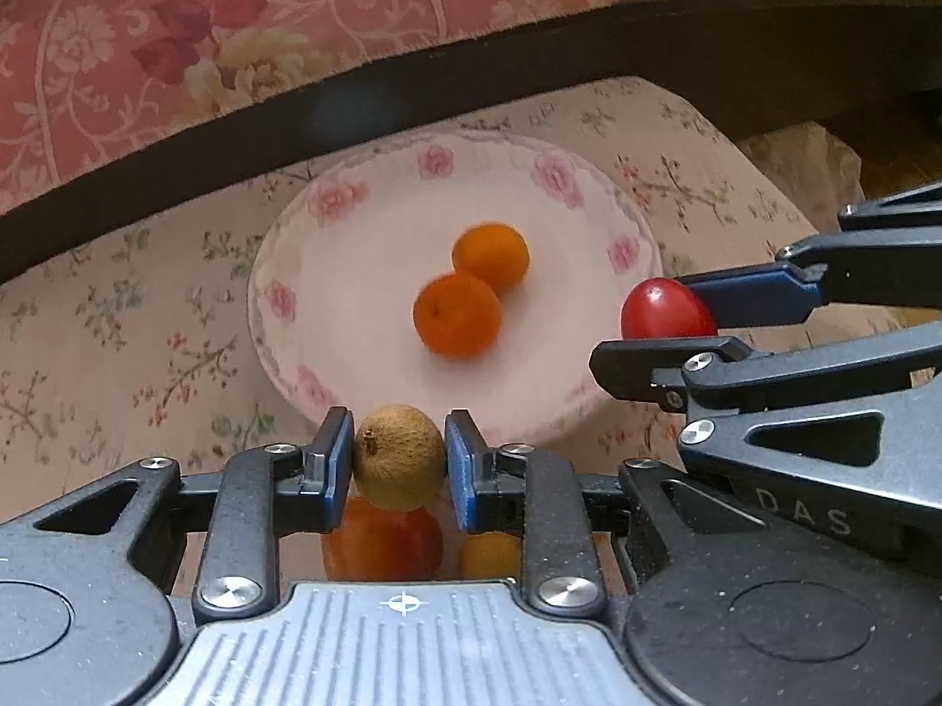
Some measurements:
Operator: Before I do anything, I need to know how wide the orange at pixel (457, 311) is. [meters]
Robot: 0.035 m
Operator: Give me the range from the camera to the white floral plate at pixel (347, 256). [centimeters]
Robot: 28.6 cm
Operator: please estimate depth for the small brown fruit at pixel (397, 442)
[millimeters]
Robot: 141 mm
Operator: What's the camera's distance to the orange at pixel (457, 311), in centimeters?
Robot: 22.9 cm
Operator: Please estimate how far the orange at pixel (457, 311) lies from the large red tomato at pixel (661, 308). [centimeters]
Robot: 9.0 cm
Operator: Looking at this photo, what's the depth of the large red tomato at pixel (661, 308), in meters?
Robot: 0.156 m
